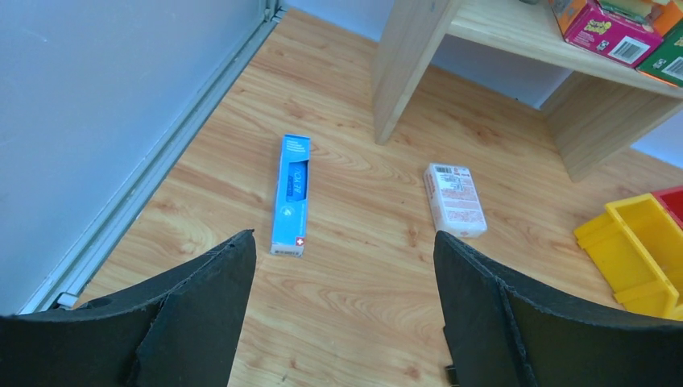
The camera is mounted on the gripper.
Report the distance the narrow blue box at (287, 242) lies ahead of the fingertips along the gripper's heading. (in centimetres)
12.2cm
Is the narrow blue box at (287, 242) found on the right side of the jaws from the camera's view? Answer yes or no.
No
